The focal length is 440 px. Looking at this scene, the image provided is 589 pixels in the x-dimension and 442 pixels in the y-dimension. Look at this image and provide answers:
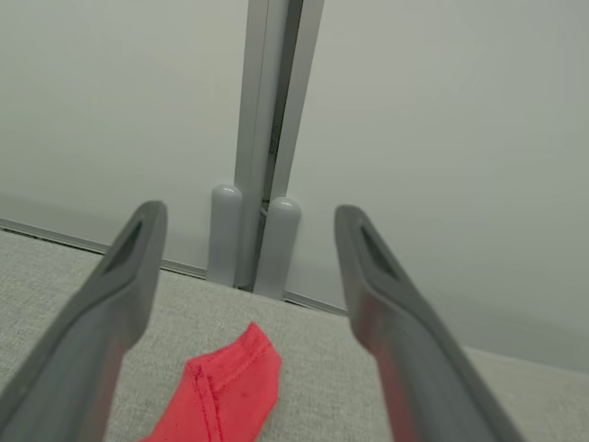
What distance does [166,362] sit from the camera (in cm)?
23.1

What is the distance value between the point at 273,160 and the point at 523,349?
417 millimetres

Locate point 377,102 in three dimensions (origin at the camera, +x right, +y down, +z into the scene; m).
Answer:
(0.079, -0.115, 0.422)

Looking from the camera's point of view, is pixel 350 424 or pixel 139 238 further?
pixel 350 424

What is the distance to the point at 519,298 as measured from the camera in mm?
551

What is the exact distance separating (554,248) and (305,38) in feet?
1.15

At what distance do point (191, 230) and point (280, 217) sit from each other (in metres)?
0.13

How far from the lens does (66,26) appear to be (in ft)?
1.37

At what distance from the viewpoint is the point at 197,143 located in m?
0.49

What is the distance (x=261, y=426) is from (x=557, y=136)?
37.2cm

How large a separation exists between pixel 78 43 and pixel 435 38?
13.81 inches

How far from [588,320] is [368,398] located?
0.45 metres

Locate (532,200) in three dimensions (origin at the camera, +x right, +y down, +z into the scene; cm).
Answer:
(24.2, -2.2, 46.4)

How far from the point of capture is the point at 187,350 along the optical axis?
241 millimetres

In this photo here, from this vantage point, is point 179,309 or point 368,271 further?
point 179,309

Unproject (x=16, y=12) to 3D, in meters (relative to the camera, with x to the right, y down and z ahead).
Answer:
(-0.288, -0.217, 0.413)

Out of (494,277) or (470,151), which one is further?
(494,277)

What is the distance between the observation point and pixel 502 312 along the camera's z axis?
0.57 meters

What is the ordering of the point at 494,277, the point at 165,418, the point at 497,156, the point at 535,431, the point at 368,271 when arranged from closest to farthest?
1. the point at 368,271
2. the point at 165,418
3. the point at 535,431
4. the point at 497,156
5. the point at 494,277

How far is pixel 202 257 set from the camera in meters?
0.60

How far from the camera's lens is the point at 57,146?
1.692 feet

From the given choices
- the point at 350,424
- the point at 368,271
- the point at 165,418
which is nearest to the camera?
the point at 368,271

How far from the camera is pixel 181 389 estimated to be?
218 mm
